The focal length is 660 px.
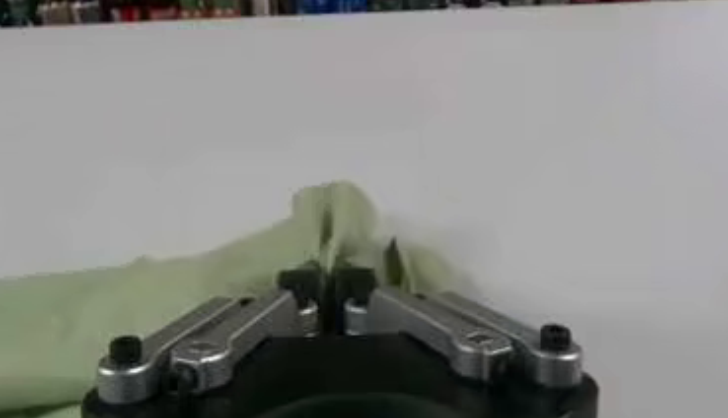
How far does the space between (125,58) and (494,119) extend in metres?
0.281

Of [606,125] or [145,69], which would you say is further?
[145,69]

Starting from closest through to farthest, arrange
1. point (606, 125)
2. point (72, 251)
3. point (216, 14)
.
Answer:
point (72, 251)
point (606, 125)
point (216, 14)

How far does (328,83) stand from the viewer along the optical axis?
17.59 inches

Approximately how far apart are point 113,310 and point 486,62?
31.0 cm

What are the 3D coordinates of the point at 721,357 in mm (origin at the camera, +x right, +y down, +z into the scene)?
(138, 57, 259)

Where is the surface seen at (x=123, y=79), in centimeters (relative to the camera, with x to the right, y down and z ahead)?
(-17.3, -9.3, 45.9)

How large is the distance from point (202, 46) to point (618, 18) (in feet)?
1.094

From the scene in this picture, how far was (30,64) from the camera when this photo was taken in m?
0.484

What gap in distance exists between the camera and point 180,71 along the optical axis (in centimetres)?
46.6

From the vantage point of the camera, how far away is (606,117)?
405mm

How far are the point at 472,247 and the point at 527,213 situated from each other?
0.039 meters

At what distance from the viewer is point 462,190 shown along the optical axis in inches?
13.70

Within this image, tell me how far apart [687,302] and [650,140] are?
130 mm

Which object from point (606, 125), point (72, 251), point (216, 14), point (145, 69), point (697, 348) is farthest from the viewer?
point (216, 14)

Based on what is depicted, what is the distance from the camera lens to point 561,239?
31.5cm

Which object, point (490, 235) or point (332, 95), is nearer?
point (490, 235)

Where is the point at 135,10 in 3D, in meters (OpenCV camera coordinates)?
(-0.473, -0.409, 1.317)

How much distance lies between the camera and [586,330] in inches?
10.68

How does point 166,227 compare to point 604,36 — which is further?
point 604,36

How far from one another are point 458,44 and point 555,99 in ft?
0.336

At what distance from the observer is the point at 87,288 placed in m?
0.285

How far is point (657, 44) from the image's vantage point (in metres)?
0.487
